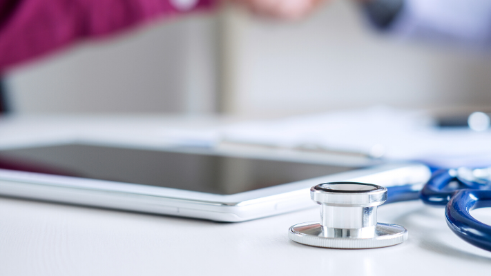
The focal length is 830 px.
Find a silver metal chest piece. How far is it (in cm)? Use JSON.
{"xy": [348, 219], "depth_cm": 32.1}
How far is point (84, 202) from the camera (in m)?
0.36
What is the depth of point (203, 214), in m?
0.35
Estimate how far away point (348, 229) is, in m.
0.32
